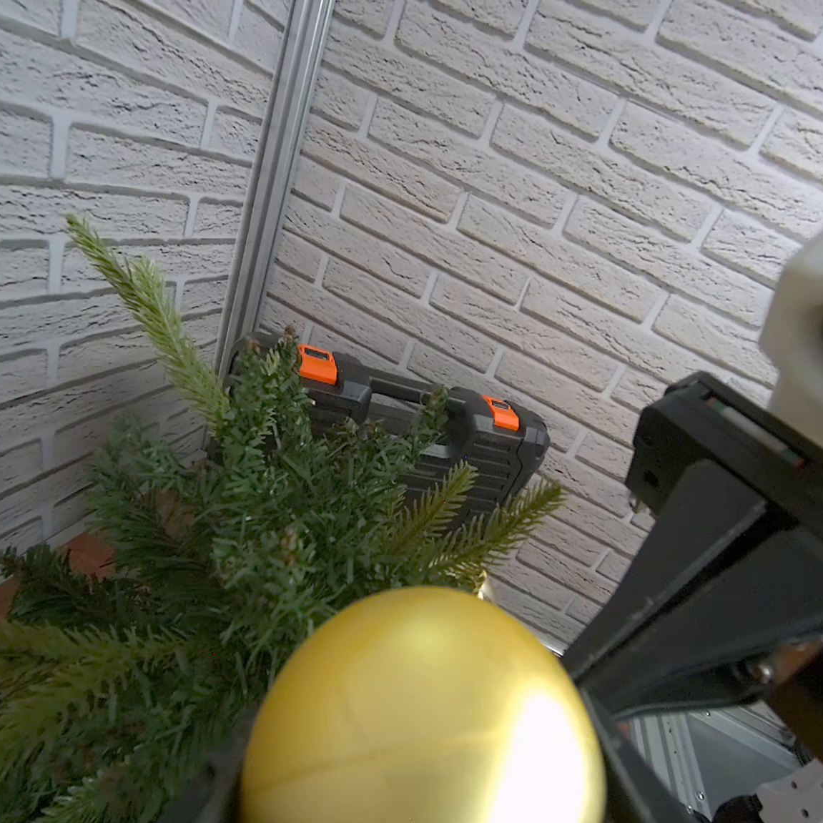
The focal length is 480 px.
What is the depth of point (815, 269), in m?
0.086
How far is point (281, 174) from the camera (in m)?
0.638
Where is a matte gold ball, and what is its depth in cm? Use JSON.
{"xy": [425, 746], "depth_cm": 7.0}
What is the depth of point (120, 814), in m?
0.180
